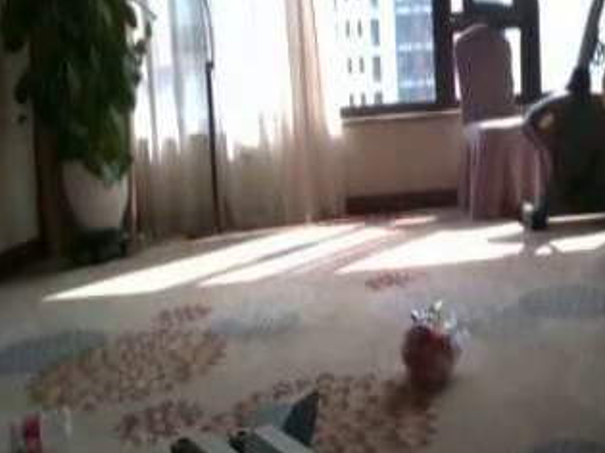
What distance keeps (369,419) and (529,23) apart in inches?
126.40

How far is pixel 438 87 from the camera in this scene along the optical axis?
4.181 m

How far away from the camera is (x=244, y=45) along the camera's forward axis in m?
4.086

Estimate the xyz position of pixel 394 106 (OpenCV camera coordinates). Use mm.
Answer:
(632, -611, 4209)

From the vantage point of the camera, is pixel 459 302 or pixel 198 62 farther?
pixel 198 62

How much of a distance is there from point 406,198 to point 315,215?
602mm

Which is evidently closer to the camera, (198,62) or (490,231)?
(490,231)

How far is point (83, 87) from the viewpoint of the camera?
339.3 centimetres

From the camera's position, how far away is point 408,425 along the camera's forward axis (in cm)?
144.3

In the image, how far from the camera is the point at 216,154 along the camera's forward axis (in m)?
4.083

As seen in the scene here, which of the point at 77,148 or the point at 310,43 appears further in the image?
the point at 310,43

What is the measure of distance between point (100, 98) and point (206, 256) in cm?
80.7

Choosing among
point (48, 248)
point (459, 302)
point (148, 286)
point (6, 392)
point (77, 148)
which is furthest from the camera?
point (48, 248)

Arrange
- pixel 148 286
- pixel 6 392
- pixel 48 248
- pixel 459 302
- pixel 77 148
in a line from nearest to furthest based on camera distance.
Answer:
pixel 6 392
pixel 459 302
pixel 148 286
pixel 77 148
pixel 48 248

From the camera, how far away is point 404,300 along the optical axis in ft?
7.547

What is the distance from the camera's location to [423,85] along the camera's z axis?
13.772 feet

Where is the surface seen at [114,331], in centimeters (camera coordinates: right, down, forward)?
(-64.8, 27.8, 243.6)

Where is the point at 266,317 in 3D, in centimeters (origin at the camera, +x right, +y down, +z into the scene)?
(-11.6, 24.4, 232.8)

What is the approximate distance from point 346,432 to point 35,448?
721 mm

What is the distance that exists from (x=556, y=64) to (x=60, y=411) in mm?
3535

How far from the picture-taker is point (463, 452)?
1.296 meters

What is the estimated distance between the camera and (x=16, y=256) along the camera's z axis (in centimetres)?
366.9

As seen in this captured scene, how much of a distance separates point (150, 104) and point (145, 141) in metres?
0.175
